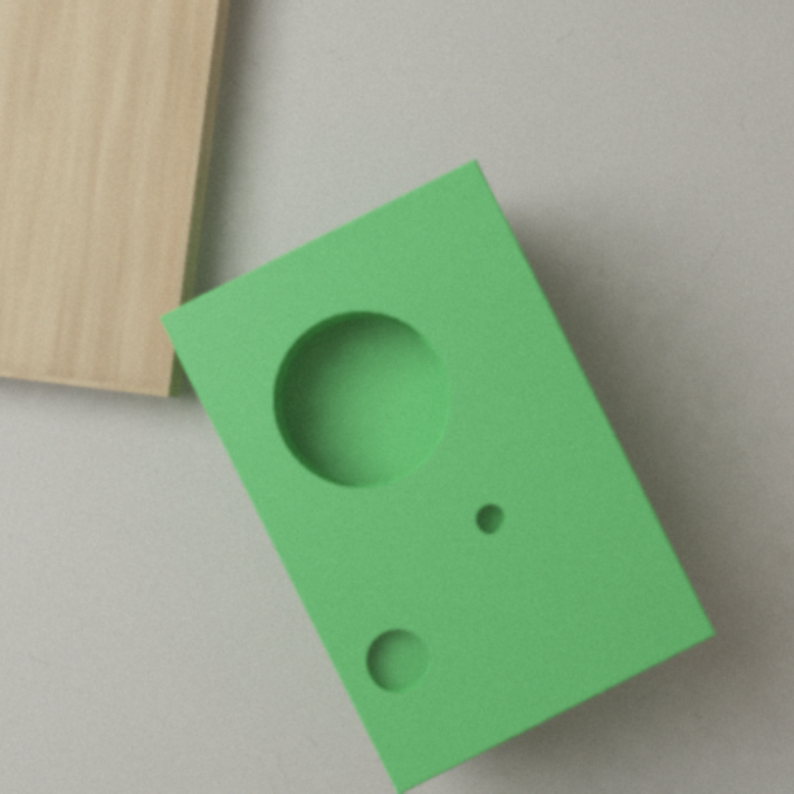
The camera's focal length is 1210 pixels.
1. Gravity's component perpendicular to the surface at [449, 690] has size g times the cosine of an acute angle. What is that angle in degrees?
0
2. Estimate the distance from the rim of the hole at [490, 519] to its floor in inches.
0.2
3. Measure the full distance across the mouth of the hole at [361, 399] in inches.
1.5
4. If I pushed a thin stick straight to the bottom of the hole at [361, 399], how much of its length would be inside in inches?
0.7
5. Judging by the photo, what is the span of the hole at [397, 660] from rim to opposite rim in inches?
0.5
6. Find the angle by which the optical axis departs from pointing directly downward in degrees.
1
